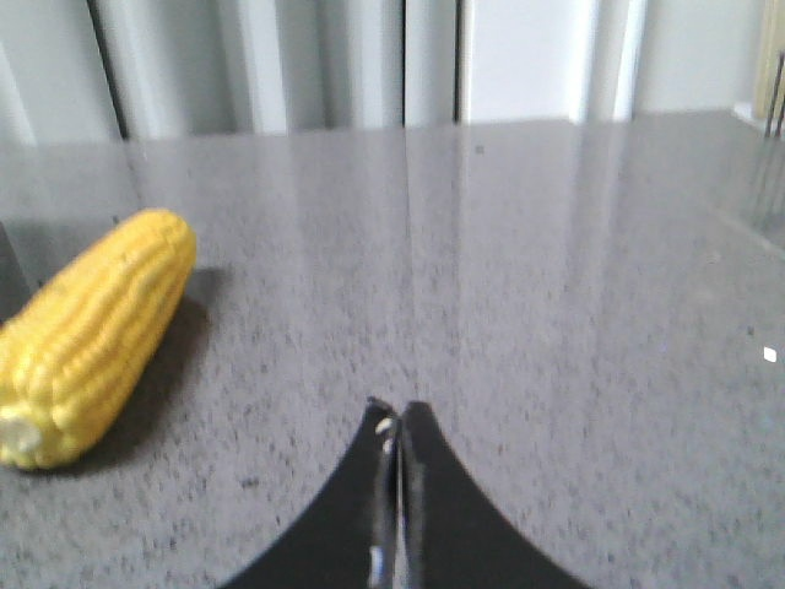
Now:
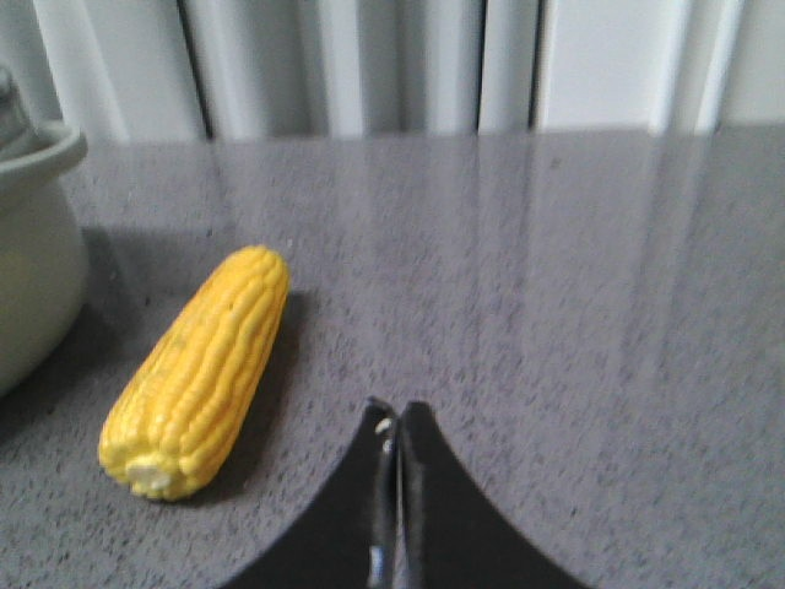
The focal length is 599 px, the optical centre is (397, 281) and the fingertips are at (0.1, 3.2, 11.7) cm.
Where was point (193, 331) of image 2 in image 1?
[77, 280]
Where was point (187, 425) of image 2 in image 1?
[61, 369]
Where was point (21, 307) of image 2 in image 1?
out of view
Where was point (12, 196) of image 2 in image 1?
out of view
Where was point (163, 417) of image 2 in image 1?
[32, 360]
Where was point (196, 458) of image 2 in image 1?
[73, 408]
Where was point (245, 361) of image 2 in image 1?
[139, 313]
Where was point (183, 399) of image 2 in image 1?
[58, 341]
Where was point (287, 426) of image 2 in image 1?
[189, 390]
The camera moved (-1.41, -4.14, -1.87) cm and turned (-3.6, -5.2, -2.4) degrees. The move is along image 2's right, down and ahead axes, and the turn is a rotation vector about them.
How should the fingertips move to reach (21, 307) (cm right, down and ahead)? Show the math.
Same point in image 1: out of view, so can't triangulate
Depth ≈ 28.0 cm
Right of the camera ≈ -17.4 cm
Down from the camera ≈ 1.2 cm
Offset = (right, down, depth) - fingertips = (-17.4, 1.2, 28.0) - (0.1, 3.2, 11.7) = (-17.5, -2.0, 16.3) cm
Between the fingers? no
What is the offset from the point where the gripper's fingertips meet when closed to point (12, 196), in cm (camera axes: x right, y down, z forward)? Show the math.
Same point in image 1: out of view, so can't triangulate
Depth ≈ 25.4 cm
Right of the camera ≈ -16.1 cm
Down from the camera ≈ -3.6 cm
Offset = (right, down, depth) - fingertips = (-16.1, -3.6, 25.4) - (0.1, 3.2, 11.7) = (-16.2, -6.8, 13.7) cm
Between the fingers? no
